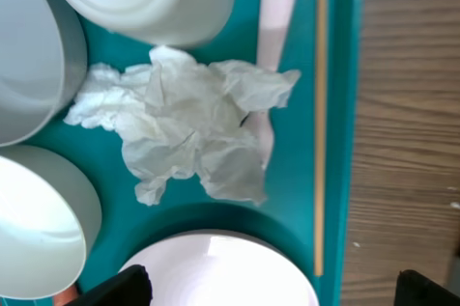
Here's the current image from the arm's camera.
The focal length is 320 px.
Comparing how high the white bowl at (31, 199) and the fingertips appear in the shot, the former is higher.
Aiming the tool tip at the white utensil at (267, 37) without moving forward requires 0.4 cm left and 6.1 cm up.
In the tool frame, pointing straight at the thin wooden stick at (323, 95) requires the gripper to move up.
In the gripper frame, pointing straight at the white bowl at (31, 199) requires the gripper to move down.
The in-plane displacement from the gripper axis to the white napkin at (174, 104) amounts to 5.9 cm left and 2.6 cm up.
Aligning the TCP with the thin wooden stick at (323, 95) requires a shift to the right.
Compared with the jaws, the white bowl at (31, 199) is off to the left.
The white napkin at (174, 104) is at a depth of 18.7 cm.
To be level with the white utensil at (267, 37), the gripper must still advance 14.6 cm.
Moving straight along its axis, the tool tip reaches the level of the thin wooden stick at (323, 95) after 14.6 cm.
